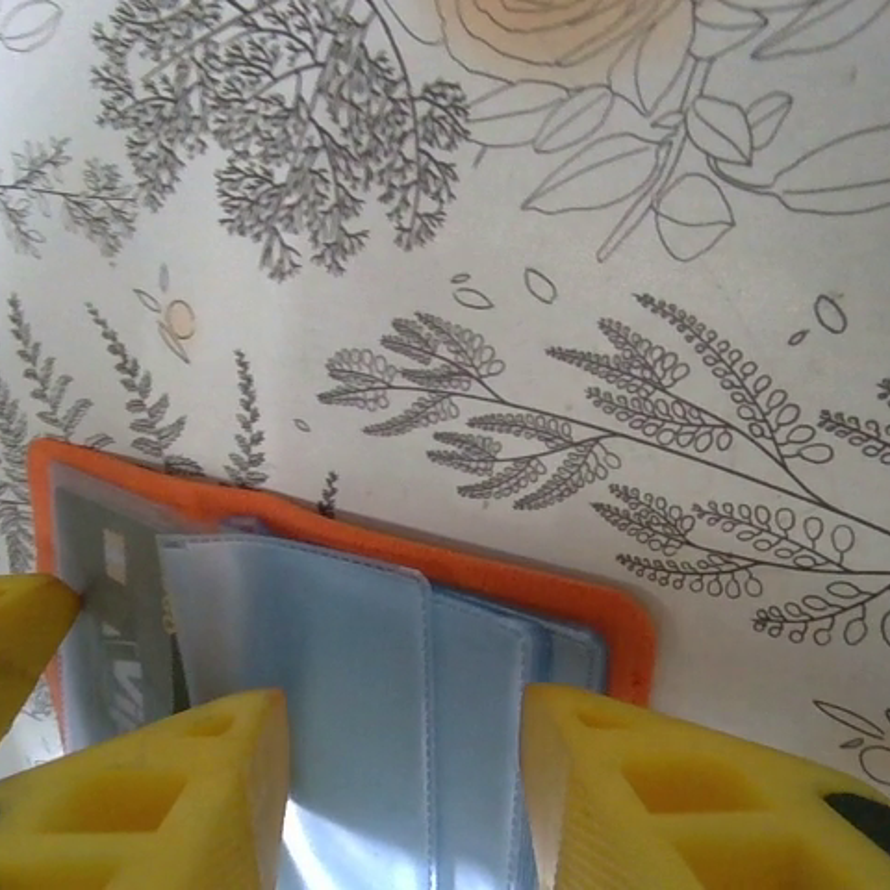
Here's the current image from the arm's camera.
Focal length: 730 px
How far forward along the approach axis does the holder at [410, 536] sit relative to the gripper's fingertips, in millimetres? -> 32 mm
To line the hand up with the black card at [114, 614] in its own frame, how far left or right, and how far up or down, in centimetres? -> left 6.3 cm, down 3.0 cm
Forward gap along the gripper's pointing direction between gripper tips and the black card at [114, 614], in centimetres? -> 6.0 cm
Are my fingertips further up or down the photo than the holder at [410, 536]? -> down
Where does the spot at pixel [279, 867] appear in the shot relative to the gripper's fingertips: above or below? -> below
